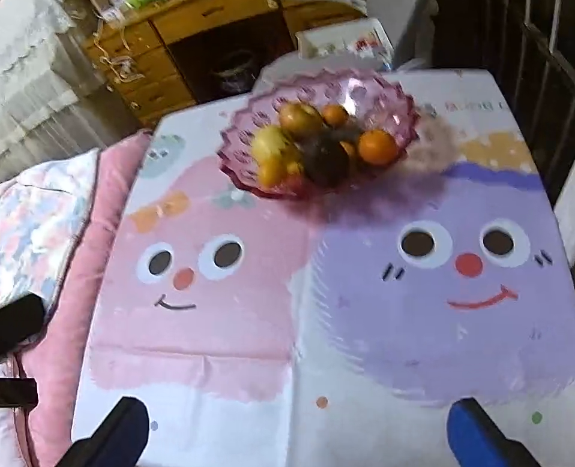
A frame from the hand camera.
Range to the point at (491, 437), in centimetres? 8.3
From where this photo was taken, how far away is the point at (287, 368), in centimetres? 38.1
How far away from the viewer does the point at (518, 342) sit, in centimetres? 32.0
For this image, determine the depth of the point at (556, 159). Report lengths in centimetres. 56.1
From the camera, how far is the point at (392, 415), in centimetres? 32.1
